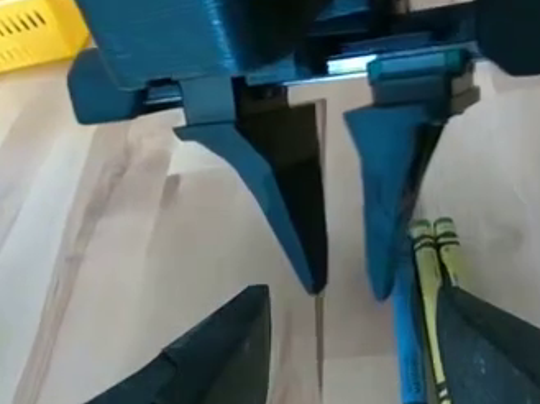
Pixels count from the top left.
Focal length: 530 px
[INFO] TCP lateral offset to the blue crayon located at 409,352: 2.5 cm to the right.
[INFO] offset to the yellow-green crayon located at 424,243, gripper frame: 3.6 cm to the right, then 2.7 cm down, then 9.8 cm forward.
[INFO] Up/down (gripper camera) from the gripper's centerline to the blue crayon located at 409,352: Down.
